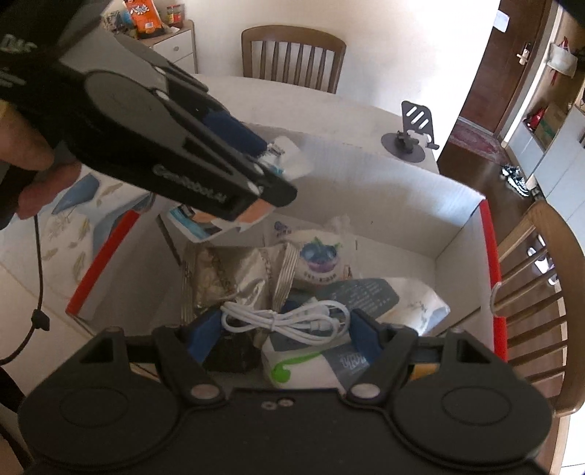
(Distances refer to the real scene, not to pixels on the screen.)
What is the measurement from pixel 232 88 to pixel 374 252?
1.522 feet

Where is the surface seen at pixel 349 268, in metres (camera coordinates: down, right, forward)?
(0.017, 0.057, 0.244)

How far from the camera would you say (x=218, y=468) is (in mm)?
35

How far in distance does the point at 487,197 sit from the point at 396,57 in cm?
129.1

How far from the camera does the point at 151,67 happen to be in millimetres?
114

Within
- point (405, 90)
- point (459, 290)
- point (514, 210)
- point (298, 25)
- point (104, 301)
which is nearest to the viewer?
point (104, 301)

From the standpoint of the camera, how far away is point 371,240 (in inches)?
11.78

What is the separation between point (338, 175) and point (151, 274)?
0.19 meters

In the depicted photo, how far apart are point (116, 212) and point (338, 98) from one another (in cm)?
47.4

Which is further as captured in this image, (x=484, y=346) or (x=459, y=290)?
(x=459, y=290)

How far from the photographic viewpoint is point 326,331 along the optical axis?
14.1 cm

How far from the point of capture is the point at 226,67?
3.641ft

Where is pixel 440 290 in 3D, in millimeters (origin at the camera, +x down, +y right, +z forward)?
(44, 164, 256)

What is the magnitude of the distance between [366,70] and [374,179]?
104.4 centimetres

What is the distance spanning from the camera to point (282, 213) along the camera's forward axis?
310 mm

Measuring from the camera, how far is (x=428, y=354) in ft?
0.27

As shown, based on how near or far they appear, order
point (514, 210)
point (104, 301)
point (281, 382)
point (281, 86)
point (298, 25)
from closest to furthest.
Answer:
point (281, 382), point (104, 301), point (281, 86), point (298, 25), point (514, 210)

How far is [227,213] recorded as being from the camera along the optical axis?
118 millimetres

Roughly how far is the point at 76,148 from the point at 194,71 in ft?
4.73

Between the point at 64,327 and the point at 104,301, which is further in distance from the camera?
the point at 64,327

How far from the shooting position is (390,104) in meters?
1.05

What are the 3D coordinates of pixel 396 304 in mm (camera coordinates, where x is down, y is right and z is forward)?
(36, 73, 168)

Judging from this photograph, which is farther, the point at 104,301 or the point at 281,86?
the point at 281,86
